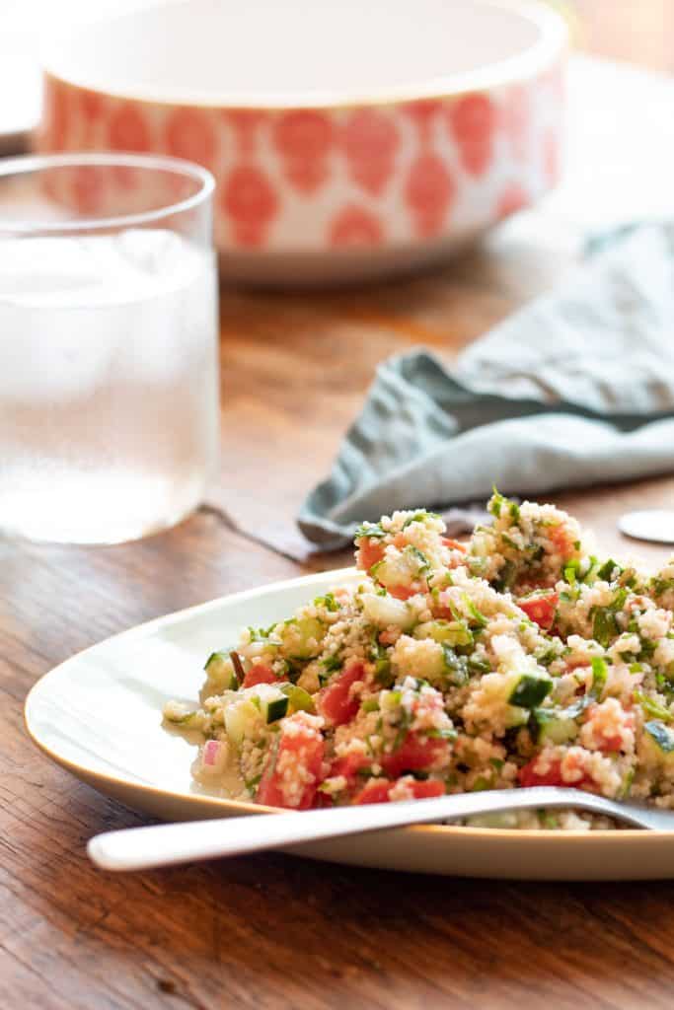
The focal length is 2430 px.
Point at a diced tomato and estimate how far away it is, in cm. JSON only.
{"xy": [299, 759], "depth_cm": 53.9}
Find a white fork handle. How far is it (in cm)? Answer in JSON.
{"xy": [318, 827], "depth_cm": 50.9}
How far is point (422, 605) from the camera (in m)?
0.56
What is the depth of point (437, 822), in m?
0.52
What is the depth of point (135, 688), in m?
0.60
